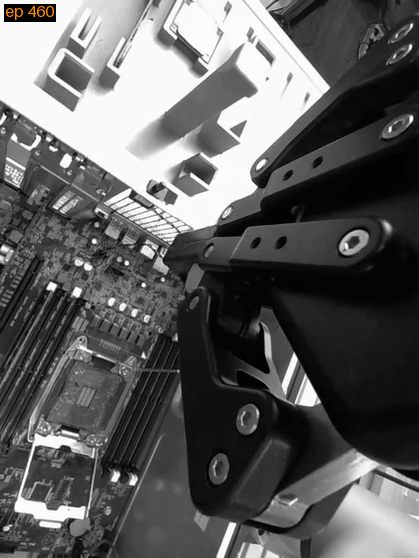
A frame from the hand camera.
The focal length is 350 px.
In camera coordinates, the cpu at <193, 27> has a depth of 14.7 inches.
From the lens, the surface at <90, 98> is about 13.3 inches away.
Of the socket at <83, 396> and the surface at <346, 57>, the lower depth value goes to the socket at <83, 396>.
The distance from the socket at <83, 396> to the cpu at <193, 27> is 15.9 inches.
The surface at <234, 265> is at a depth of 4.0 inches.
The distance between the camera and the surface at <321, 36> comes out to 65.4 inches.
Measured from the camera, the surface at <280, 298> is 3.5 inches away.
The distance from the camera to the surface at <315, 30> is 64.5 inches.
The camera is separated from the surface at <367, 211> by 3.0 inches.
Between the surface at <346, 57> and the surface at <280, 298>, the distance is 84.7 inches.
